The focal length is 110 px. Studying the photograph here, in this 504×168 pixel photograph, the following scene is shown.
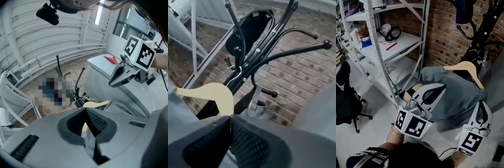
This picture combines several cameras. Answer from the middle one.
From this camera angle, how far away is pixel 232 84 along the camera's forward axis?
1.094 feet

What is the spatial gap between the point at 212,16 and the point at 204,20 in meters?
0.20

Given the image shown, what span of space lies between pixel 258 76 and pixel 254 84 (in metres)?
0.50

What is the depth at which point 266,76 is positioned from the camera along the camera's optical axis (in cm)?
85.0

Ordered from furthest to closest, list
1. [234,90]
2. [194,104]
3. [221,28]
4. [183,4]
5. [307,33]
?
1. [221,28]
2. [194,104]
3. [183,4]
4. [307,33]
5. [234,90]

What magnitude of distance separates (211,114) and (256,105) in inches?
5.52

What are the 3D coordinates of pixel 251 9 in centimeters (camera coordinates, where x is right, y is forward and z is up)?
(2.7, 113.3, 91.0)

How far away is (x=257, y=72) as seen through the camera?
872 millimetres

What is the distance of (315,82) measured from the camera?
30.61 inches

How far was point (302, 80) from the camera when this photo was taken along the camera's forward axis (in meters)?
0.80

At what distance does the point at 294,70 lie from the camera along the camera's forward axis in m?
0.83

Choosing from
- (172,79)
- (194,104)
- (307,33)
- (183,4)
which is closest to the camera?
(307,33)

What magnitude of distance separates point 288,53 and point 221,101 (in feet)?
0.69

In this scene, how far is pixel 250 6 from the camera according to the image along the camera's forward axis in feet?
3.79

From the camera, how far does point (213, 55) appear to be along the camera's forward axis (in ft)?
2.86

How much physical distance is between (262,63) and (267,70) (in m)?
0.55

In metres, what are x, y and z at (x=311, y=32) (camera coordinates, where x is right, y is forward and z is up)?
(0.586, 0.911, 0.458)

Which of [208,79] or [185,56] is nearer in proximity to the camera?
[208,79]

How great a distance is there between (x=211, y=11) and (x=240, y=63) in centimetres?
100.0

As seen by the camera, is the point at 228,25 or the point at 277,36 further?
the point at 228,25

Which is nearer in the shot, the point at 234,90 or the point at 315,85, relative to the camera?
the point at 234,90

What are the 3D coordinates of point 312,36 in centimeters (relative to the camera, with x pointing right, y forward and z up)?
(27.6, 42.4, 19.6)

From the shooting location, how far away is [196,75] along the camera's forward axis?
2.628 feet
